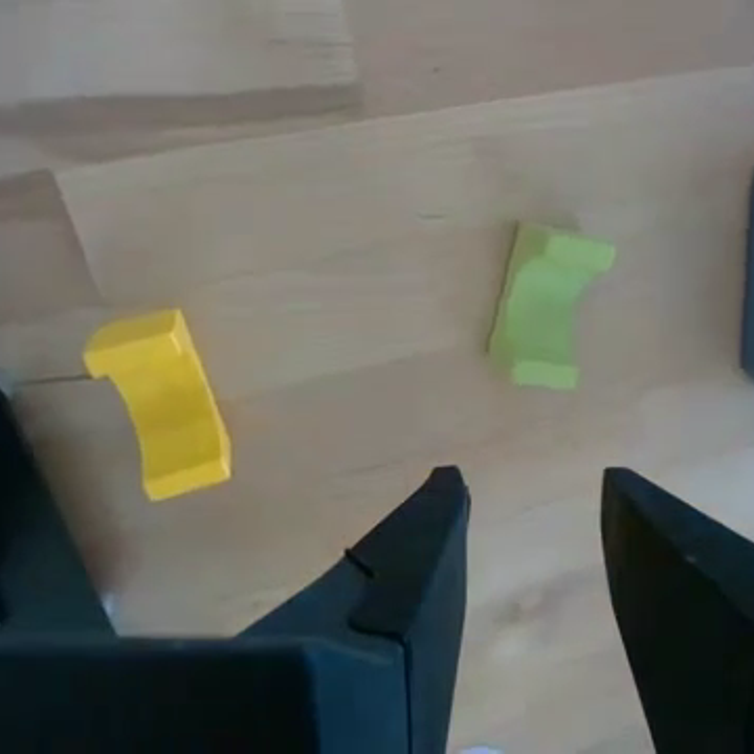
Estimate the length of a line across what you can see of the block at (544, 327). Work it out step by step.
Physical size ≈ 6.6 cm
Edges: (531, 383), (568, 233)
Size in the image = sqrt((568 - 531)^2 + (383 - 233)^2) = 154 px
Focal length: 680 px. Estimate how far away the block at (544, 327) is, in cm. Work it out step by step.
Distance from the camera = focal length * physical size / size in the image = 680 * 6.6 / 154 = 29.1 cm
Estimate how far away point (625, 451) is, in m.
0.345
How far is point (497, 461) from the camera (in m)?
0.320
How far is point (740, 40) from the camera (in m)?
0.283
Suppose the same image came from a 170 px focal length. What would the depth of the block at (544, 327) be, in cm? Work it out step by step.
Distance from the camera = focal length * physical size / size in the image = 170 * 6.6 / 154 = 7.3 cm
